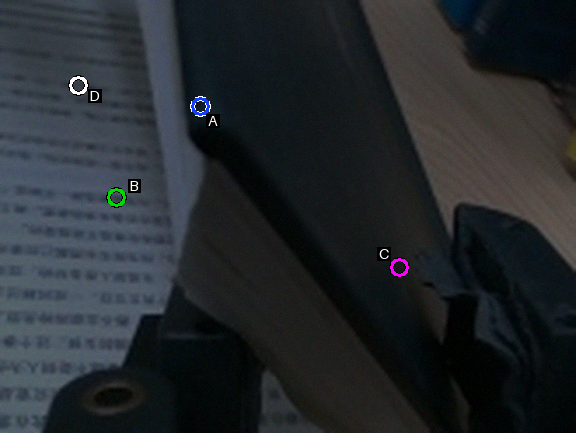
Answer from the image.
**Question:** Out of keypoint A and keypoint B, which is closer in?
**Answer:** keypoint A

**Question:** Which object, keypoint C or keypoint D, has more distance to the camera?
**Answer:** keypoint D

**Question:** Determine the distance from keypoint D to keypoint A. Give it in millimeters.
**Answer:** around 201 millimetres

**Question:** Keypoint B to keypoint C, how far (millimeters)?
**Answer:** around 143 millimetres

